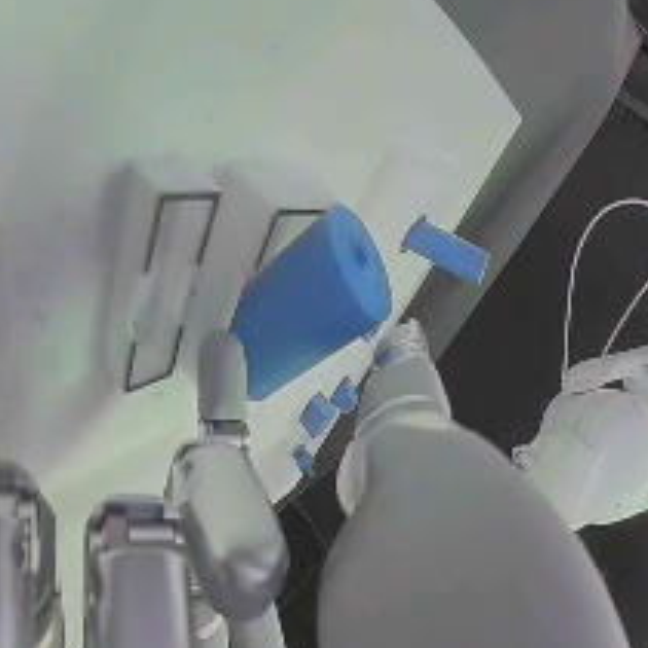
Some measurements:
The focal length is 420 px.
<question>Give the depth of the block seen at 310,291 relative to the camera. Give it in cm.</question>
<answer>Looks like 11.9 centimetres.</answer>
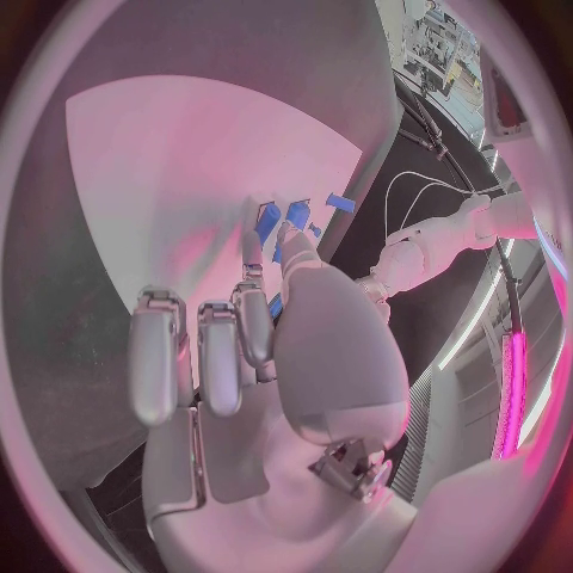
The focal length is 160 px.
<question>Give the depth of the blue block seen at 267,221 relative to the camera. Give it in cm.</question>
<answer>Looks like 13.2 centimetres.</answer>
